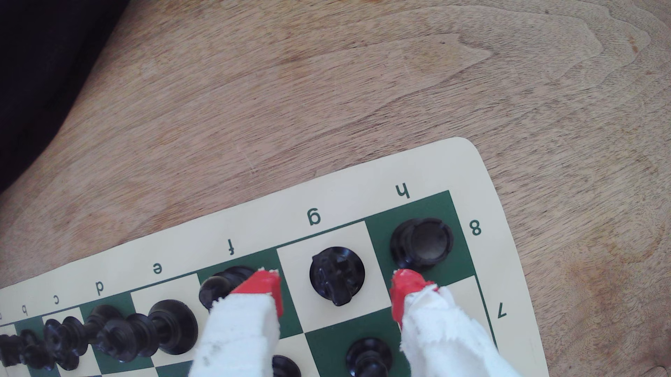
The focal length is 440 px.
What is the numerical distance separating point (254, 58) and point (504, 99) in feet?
0.393

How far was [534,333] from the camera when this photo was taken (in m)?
0.169

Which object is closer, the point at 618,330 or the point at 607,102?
the point at 618,330

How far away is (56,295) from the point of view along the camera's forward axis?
0.561 ft

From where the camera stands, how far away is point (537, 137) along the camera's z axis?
0.185 meters

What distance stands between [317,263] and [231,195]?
0.050 m

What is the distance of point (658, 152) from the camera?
0.607 ft

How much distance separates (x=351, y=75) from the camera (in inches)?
7.46

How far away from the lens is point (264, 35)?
193 mm

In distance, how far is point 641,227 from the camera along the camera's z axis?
0.178 metres

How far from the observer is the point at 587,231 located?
0.178 metres

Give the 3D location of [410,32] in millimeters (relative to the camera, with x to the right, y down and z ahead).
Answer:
(28, -80, 193)

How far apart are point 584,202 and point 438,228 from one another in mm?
89

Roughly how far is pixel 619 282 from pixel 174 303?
21.2 centimetres

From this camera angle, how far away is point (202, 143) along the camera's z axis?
0.185 m

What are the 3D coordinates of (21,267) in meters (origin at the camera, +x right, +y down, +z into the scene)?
(-0.196, 0.042, 0.174)

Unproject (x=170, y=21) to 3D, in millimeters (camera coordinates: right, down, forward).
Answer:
(-98, -95, 196)

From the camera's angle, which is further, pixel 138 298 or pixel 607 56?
pixel 607 56

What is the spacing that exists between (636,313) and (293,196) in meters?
0.185

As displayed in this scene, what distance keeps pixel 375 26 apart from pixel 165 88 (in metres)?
0.108
